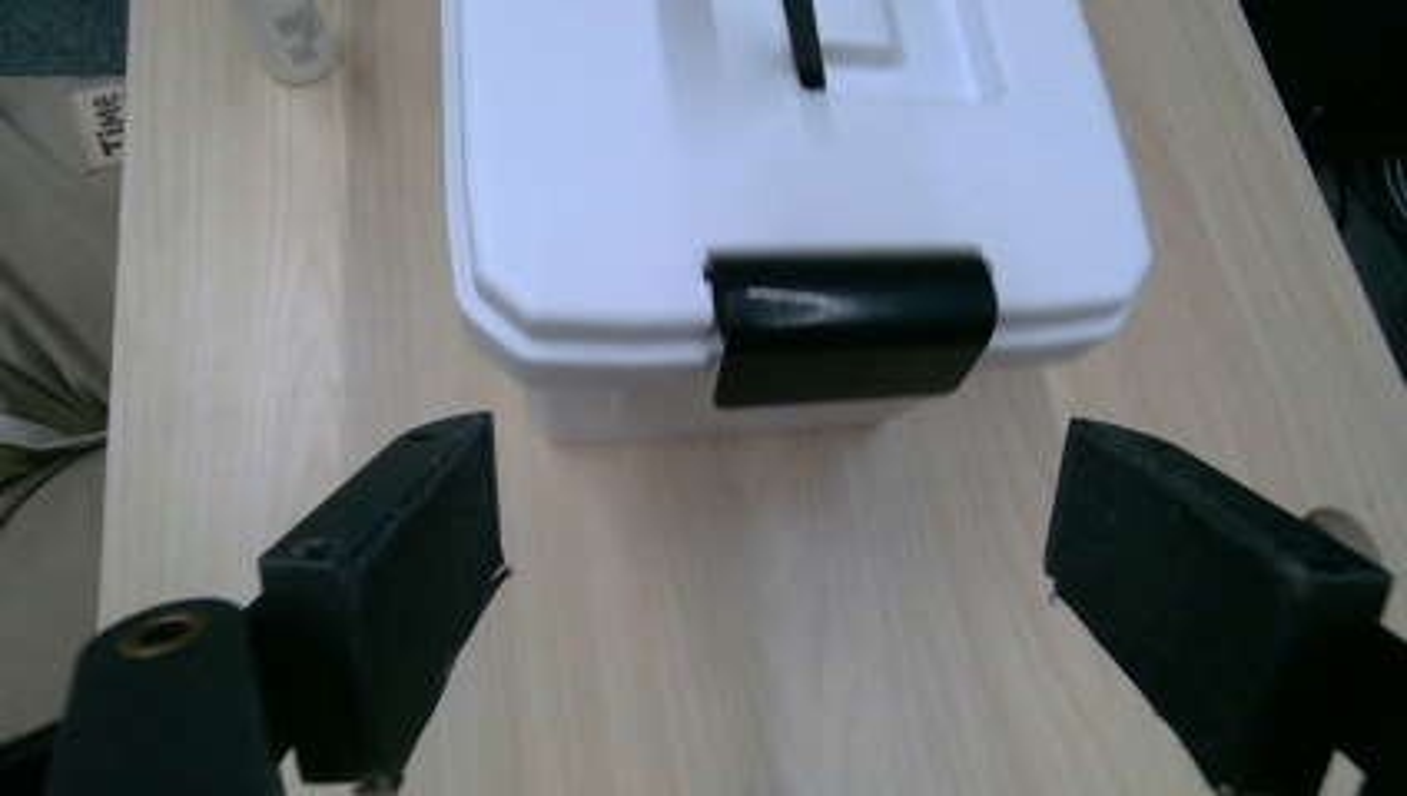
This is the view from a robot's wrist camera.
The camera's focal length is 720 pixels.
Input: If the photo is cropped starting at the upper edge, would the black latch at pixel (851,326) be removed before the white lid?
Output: no
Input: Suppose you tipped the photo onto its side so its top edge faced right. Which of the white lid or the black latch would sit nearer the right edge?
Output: the white lid
